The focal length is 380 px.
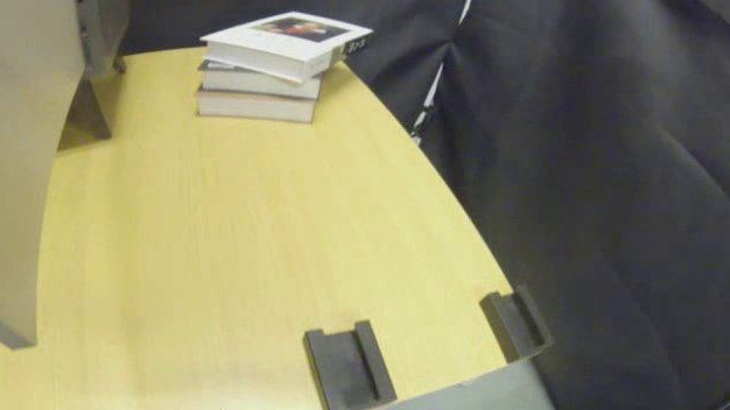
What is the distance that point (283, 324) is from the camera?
0.293m

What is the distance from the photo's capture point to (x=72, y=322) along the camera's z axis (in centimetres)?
23.4

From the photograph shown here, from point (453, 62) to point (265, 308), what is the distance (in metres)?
1.020

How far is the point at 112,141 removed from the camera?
407mm

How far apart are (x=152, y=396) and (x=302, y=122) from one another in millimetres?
432

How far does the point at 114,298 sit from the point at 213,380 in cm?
12.4

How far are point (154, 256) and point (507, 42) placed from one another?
38.88 inches

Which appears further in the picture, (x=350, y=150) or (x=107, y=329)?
(x=350, y=150)

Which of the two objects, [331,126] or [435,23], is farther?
[435,23]

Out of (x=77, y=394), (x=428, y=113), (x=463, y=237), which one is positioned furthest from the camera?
(x=428, y=113)

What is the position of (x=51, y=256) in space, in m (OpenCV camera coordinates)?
(-0.305, 0.041, 0.271)

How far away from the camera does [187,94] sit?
51.7 cm

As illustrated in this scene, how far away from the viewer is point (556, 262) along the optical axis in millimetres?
950

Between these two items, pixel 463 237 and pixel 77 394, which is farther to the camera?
pixel 463 237

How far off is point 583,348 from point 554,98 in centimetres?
78.6

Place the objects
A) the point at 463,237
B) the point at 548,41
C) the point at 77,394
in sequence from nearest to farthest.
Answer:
the point at 77,394
the point at 463,237
the point at 548,41

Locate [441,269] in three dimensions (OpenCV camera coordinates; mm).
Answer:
(82, 74, 384)

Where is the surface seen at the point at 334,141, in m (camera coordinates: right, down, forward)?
(-0.039, -0.099, 0.503)

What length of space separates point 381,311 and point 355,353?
59 millimetres

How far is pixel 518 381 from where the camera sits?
3.741 ft

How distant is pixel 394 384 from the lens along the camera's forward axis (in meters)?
0.277

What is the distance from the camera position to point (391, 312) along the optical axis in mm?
329

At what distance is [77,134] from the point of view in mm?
401
